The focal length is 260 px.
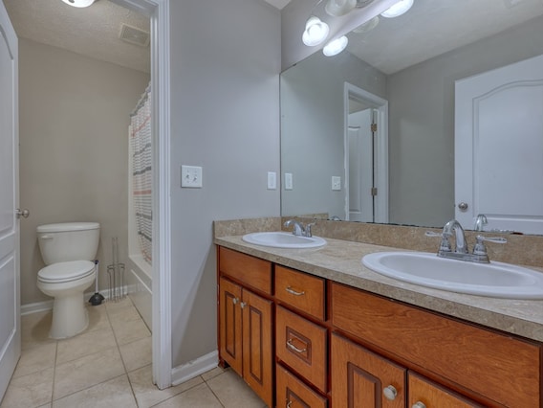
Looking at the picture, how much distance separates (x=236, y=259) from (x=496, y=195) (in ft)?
3.67

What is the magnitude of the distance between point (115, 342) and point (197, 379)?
0.75m

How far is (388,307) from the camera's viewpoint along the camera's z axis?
0.72 m

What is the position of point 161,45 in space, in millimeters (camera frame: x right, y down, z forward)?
(-566, -807, 1305)

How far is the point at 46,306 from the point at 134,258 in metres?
0.81

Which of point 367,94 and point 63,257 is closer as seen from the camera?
point 367,94

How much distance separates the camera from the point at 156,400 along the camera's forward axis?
1.25 m

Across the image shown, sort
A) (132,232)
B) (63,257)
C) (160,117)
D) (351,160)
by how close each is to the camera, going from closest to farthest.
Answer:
(160,117) → (351,160) → (63,257) → (132,232)

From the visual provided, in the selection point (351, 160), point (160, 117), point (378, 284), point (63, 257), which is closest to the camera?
point (378, 284)

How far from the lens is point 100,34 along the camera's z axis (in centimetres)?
210

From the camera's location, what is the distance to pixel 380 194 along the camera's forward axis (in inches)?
56.1

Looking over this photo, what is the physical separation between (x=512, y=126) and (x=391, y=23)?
0.77 meters

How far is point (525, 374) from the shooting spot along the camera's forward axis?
1.72 feet

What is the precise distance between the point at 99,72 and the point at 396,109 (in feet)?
8.78

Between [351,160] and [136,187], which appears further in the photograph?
[136,187]

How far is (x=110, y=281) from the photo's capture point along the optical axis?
2503mm

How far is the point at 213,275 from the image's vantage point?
1.54m

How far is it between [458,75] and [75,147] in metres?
2.87

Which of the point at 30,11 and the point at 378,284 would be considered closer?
the point at 378,284

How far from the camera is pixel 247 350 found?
49.8 inches

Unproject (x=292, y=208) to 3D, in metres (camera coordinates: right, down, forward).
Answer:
(0.14, 0.03, 1.83)

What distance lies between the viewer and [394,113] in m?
1.34

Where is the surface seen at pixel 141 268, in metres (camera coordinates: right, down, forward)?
(-1.07, 0.53, 2.09)
